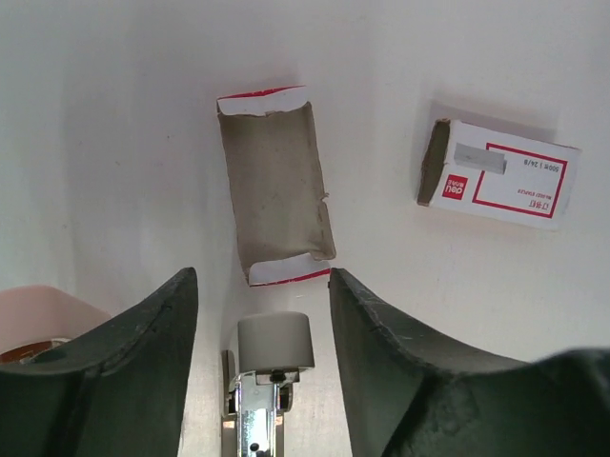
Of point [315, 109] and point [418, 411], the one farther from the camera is point [315, 109].
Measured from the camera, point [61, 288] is 15.8 cm away.
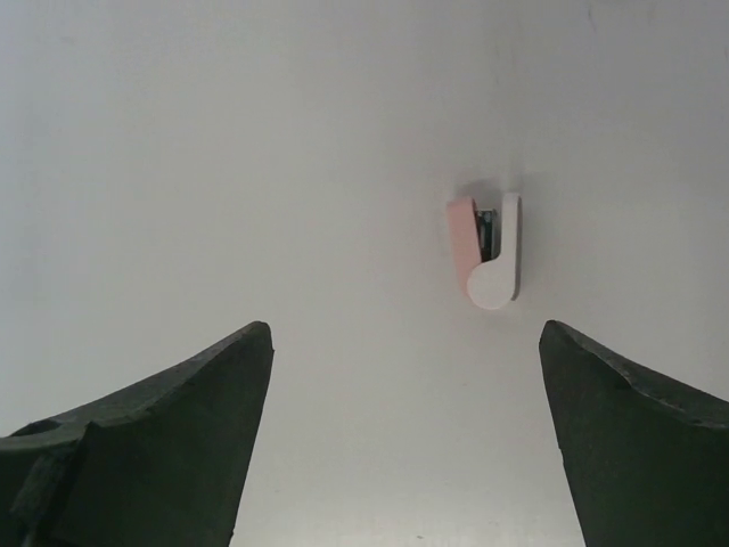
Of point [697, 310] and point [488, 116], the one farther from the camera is point [488, 116].
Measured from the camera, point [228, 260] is 35.1 cm away.
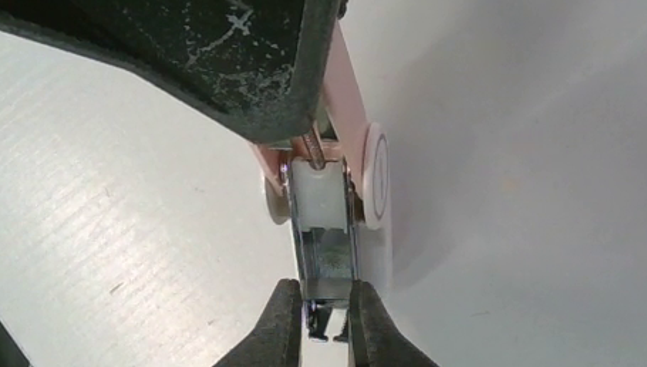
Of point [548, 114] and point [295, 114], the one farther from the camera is point [548, 114].
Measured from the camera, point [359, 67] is 19.6 cm away.
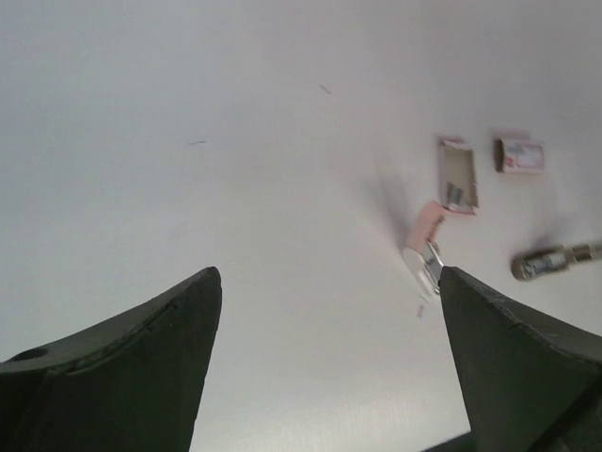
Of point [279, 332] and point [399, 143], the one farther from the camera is point [399, 143].
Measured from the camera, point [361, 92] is 40.6 cm away.
